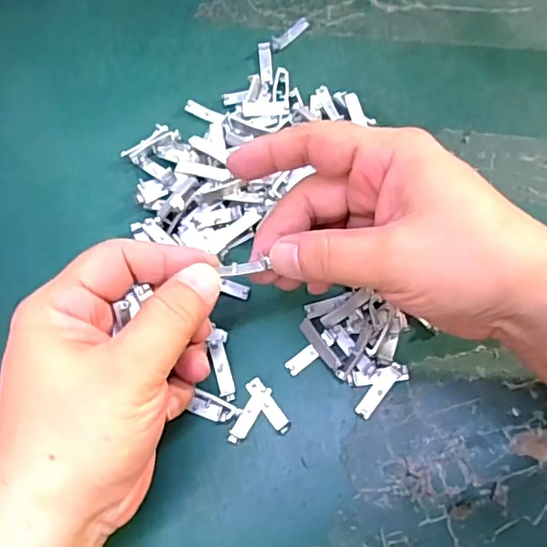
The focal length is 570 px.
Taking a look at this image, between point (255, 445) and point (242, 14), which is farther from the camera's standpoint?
point (242, 14)

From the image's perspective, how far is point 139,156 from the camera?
0.318 meters

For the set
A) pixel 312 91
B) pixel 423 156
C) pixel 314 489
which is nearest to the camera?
pixel 423 156

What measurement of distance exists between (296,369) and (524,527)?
11.9cm

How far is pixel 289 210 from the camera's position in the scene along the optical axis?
0.801 feet

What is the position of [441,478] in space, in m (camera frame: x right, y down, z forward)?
(0.075, 0.091, 0.256)

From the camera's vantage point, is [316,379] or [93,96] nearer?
[316,379]

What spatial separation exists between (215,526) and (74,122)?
232 millimetres

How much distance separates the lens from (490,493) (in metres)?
0.253

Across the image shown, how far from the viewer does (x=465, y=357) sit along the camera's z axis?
278 millimetres

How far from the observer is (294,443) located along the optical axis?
0.263 meters

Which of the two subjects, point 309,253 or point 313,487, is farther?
point 313,487

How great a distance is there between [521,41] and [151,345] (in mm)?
293

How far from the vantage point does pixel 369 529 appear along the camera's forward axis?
250 mm

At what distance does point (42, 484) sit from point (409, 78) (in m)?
0.286

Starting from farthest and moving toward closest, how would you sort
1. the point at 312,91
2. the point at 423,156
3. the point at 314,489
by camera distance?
the point at 312,91 → the point at 314,489 → the point at 423,156

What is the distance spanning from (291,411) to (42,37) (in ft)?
0.907

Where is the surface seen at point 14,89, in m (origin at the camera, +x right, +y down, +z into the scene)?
(-0.155, -0.110, 0.344)

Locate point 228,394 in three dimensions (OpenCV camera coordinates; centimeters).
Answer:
(-2.1, 5.7, 26.9)

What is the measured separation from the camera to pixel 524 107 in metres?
0.330

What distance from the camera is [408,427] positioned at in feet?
0.872

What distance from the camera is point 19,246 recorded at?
304 millimetres

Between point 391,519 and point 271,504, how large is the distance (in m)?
0.053
